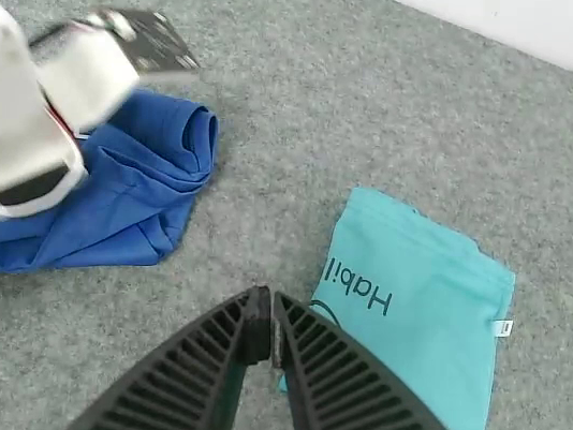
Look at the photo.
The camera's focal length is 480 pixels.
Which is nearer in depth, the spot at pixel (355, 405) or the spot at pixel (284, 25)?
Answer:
The spot at pixel (355, 405) is in front.
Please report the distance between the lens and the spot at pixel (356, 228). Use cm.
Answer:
Maybe 37 cm.
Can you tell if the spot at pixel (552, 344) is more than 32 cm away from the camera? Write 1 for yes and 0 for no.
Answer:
1
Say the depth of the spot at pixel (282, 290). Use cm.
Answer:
Maybe 36 cm.
